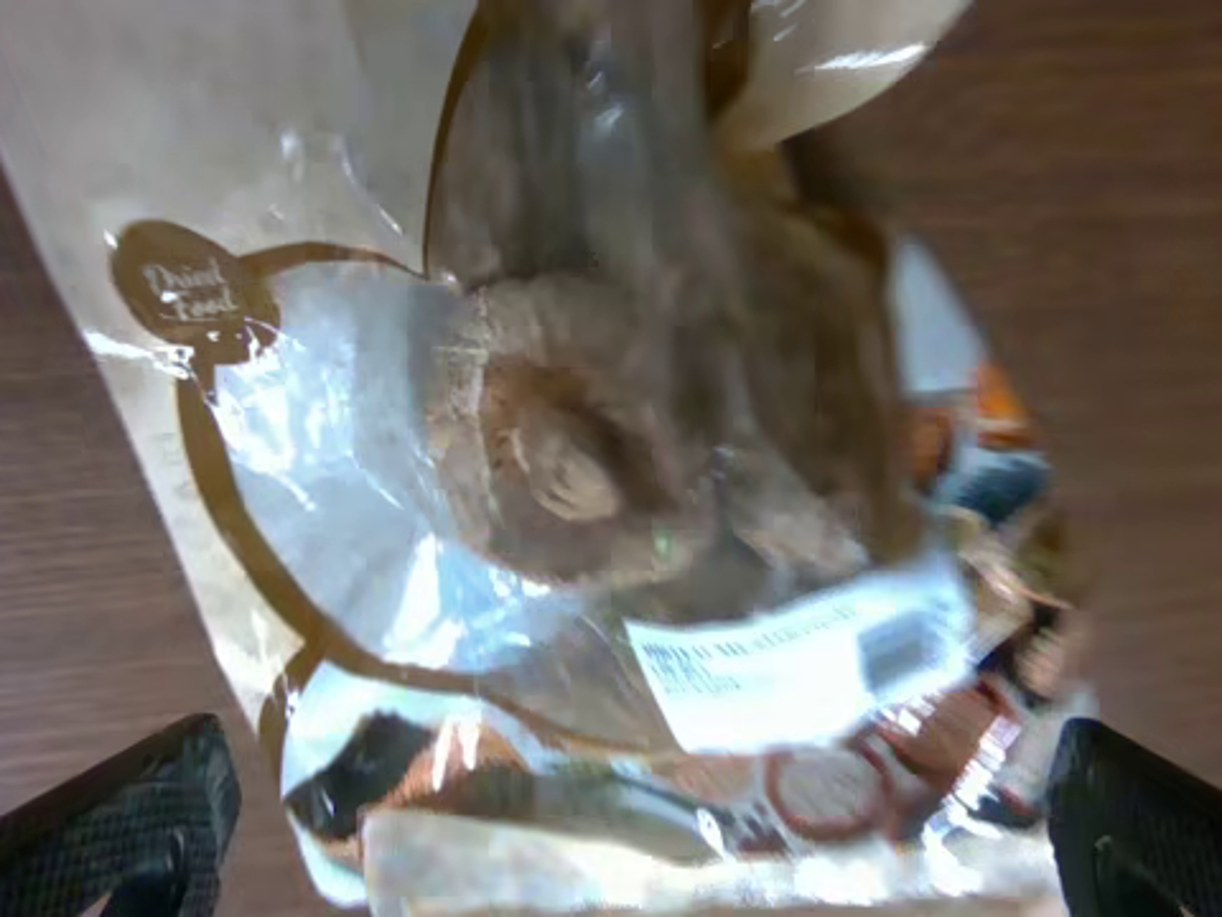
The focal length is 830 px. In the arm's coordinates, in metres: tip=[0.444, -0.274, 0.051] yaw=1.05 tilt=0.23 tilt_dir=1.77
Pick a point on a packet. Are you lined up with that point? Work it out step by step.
Packet: pixel (596, 472)
Going straight down, the gripper lands at: (612, 645)
Error right in the image ~ -0.002 m
Error up in the image ~ 0.028 m
Image right, in the arm's axes = (cos(yaw), sin(yaw)) = (cos(1.05), sin(1.05)) = (0.498, 0.867)
Image up, in the arm's axes = (-sin(yaw), cos(yaw)) = (-0.867, 0.498)
Move = error right * image right + error up * image up = -0.002 * (0.498, 0.867) + 0.028 * (-0.867, 0.498) = (-0.025, 0.012) m
Target = tip + move = (0.444, -0.274) + (-0.025, 0.012) = (0.419, -0.262) m
Distance to move = sqrt((-0.025)**2 + 0.012**2) = 0.028 m
Lined up (within 0.02 m)? 0.028 >= 0.02, so no
